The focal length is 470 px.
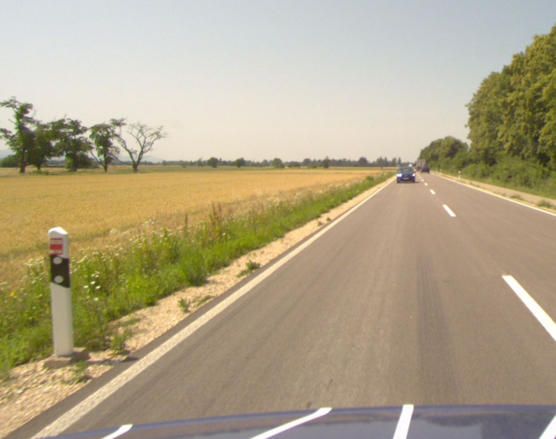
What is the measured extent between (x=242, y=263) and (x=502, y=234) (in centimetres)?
588

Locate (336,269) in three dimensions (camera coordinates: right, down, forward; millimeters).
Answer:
(1047, 836, 7969)

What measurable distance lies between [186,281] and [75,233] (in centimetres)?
790

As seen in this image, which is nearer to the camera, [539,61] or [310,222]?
[310,222]

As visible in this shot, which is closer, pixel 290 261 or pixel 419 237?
pixel 290 261

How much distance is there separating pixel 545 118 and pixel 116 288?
33875 millimetres

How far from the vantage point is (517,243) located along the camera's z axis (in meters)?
9.13

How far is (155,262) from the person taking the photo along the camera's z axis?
368 inches

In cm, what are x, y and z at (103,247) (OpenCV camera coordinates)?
(-373, 58, 1257)

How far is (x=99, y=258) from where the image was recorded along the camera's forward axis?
11173 millimetres

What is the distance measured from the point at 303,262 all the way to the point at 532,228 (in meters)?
6.50

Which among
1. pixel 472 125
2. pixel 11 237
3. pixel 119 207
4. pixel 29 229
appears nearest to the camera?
pixel 11 237

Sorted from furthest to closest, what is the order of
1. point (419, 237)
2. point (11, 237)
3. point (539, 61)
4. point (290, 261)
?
point (539, 61) → point (11, 237) → point (419, 237) → point (290, 261)

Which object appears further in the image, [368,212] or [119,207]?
[119,207]

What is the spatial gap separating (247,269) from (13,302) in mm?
3325

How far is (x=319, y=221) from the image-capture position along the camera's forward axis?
15.9 meters

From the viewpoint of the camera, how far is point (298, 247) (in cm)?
1066

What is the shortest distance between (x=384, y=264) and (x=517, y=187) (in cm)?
2963

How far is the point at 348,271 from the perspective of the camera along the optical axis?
25.5ft

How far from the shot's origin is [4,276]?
10.0 m

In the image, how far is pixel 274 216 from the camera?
16976mm

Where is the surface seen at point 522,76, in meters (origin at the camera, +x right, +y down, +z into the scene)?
(23.59, -13.76, 40.16)

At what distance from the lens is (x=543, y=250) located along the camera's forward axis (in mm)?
8229
